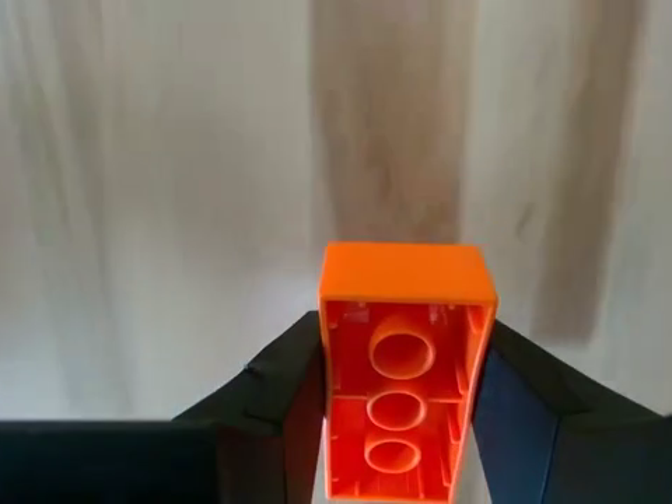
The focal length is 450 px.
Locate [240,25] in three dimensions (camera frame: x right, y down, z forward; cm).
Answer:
(-2.6, -6.2, 12.5)

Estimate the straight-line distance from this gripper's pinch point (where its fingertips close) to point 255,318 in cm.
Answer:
5.6

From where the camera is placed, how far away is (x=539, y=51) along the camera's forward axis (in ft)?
0.396

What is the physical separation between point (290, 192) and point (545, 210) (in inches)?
2.99

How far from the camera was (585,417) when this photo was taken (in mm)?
59

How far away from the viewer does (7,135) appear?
13.8 cm

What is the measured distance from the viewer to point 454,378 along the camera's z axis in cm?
9.3

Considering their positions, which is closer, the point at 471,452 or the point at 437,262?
the point at 437,262

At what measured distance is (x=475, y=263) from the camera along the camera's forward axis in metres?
0.089

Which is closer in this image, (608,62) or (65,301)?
(608,62)

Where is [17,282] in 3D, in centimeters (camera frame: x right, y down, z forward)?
(-10.4, 1.0, 15.1)

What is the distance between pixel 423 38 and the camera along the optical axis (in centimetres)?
12.2

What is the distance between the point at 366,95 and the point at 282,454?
9.9 cm

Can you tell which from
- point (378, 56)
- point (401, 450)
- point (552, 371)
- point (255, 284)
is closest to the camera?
point (552, 371)

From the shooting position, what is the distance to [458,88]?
12.5 centimetres

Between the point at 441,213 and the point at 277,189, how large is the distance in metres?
0.049

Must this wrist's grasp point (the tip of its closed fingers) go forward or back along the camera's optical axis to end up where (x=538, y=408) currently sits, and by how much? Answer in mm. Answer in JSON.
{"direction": "back", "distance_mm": 45}

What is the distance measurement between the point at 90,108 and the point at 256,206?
2.19 inches

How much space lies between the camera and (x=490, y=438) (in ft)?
0.267

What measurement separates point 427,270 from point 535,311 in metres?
0.072

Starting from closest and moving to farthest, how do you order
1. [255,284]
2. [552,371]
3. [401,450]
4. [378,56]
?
[552,371] < [401,450] < [378,56] < [255,284]

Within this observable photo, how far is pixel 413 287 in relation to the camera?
0.269ft

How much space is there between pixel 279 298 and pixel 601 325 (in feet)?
0.337

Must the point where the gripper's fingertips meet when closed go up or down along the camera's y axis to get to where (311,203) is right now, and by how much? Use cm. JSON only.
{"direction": "up", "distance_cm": 3.4}

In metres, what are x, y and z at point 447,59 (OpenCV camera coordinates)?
(0.031, -0.053, 0.123)

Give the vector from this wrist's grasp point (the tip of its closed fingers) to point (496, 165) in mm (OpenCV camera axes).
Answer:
(32, -45, 21)
